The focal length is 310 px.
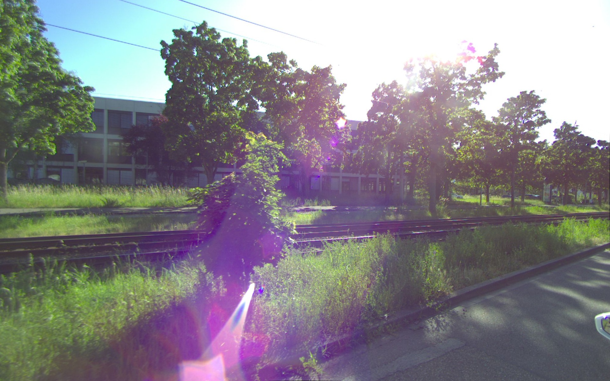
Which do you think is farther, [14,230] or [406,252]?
[14,230]

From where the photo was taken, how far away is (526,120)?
26.7 meters

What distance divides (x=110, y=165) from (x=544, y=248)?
5068 cm

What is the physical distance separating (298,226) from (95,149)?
51.1 m

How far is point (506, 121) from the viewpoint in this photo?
1080 inches

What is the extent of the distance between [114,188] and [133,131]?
44.7ft

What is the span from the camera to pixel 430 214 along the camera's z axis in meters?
19.7

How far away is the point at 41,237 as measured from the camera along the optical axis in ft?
31.0

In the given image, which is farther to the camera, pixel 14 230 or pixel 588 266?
pixel 14 230

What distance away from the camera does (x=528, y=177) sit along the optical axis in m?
56.7

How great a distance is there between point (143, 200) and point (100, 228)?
1418 cm

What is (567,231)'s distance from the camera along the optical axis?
9.97 metres

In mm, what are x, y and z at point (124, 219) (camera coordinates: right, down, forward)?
(-7133, 985, 12201)

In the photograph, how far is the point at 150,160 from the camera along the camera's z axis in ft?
126

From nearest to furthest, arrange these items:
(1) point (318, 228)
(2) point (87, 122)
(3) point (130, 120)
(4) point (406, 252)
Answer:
(4) point (406, 252)
(1) point (318, 228)
(2) point (87, 122)
(3) point (130, 120)

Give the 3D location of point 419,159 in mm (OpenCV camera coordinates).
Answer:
(16062, -4593, 44875)

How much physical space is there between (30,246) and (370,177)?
51608mm

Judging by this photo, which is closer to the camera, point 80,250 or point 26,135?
point 80,250

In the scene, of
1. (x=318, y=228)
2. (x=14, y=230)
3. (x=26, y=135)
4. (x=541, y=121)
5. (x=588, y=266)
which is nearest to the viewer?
(x=588, y=266)

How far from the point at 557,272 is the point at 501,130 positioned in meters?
25.8

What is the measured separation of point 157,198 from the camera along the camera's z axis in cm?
2345

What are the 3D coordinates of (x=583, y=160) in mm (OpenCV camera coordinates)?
(30722, -3437, 34805)

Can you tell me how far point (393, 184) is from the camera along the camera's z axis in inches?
2145
